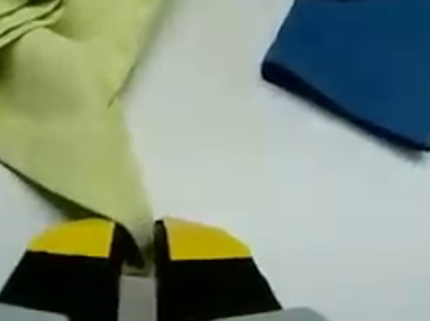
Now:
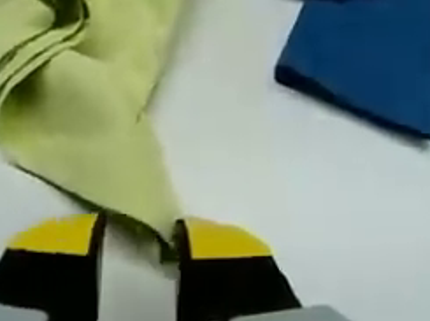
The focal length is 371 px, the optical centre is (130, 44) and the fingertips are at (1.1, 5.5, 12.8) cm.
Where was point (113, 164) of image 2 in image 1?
[79, 150]
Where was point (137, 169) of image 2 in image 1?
[105, 156]
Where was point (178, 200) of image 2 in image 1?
[146, 192]
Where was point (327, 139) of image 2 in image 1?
[313, 140]
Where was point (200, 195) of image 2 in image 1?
[172, 185]
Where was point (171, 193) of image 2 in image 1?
[139, 184]
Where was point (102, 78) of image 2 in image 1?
[75, 59]
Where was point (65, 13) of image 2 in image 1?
out of view
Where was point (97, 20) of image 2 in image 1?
out of view
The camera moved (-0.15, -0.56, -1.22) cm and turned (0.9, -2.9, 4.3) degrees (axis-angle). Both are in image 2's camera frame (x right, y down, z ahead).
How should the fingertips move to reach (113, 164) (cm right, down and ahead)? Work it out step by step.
Match in image 1: (79, 150)
Lens distortion: small
Without the rotation = (79, 150) rotated by (-0.9, 2.9, -4.3) degrees = (106, 159)
Disparity in x = 106 - 113 = -7 px, too small to triangulate
Depth ≈ 14.8 cm
Right of the camera = (x - centre x) * depth / focal length = (113 - 130) * 14.8 / 371 = -0.7 cm
Down from the camera = (y - centre y) * depth / focal length = (164 - 44) * 14.8 / 371 = 4.8 cm
Offset = (right, down, depth) - fingertips = (-0.7, 4.8, 14.8) - (1.1, 5.5, 12.8) = (-1.8, -0.7, 2.0) cm
Is that point where the fingertips would close? no
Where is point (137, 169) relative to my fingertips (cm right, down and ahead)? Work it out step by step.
Match in image 1: (105, 156)
Lens distortion: small
Without the rotation = (105, 156) rotated by (-0.9, 2.9, -4.3) degrees = (132, 163)
Disparity in y = 163 - 169 = -6 px, too small to triangulate
Depth ≈ 14.4 cm
Right of the camera ≈ 0.3 cm
Down from the camera ≈ 5.0 cm
Offset = (right, down, depth) - fingertips = (0.3, 5.0, 14.4) - (1.1, 5.5, 12.8) = (-0.8, -0.5, 1.6) cm
Is that point where the fingertips would close? no
